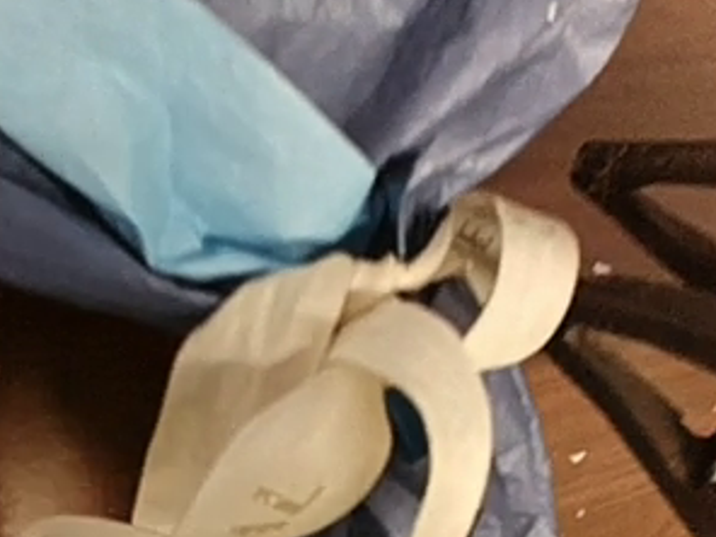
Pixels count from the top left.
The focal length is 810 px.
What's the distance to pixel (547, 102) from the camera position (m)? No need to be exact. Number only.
0.16
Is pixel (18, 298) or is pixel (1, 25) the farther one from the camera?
pixel (18, 298)
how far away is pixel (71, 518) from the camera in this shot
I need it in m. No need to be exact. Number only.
0.13
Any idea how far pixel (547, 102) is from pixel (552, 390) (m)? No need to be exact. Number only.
0.12
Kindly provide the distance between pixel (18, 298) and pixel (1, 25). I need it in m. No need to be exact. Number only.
0.08
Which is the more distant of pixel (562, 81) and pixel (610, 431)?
pixel (610, 431)
